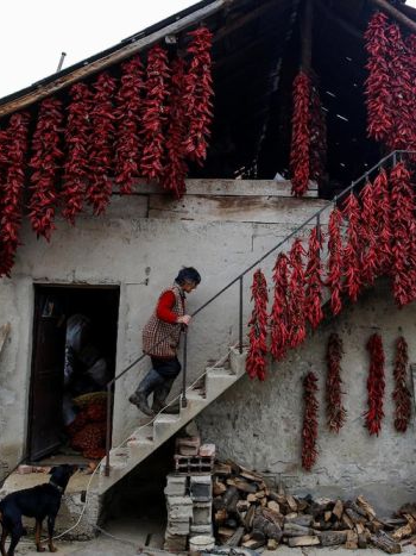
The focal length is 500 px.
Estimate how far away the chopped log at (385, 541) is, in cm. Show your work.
Edges: (370, 535), (401, 551)
True size ~ 41.6 cm
Apparent size = sqrt((401 - 370)**2 + (551 - 535)**2) = 35 px
Depth = focal length * true size / apparent size = 500 * 41.6 / 35 = 594.3 cm
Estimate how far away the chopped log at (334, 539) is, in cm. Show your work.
Edges: (318, 537), (347, 537)
True size ~ 34.6 cm
Apparent size = 347 - 318 = 29 px
Depth = focal length * true size / apparent size = 500 * 34.6 / 29 = 596.6 cm
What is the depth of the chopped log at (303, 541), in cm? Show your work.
Edges: (287, 542), (319, 540)
True size ~ 38.1 cm
Apparent size = sqrt((319 - 287)**2 + (542 - 540)**2) = 32 px
Depth = focal length * true size / apparent size = 500 * 38.1 / 32 = 595.3 cm
